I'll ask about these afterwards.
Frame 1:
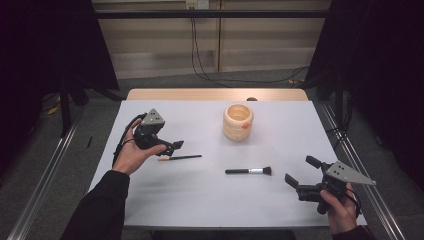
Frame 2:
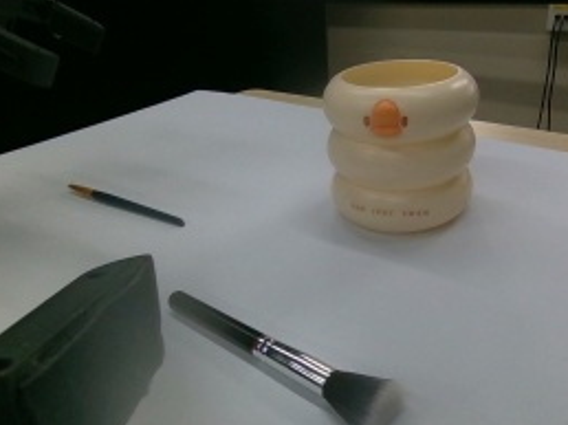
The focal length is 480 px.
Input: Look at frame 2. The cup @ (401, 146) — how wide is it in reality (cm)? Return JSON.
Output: {"answer_cm": 9.6}
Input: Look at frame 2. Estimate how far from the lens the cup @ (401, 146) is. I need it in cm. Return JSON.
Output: {"answer_cm": 29.2}
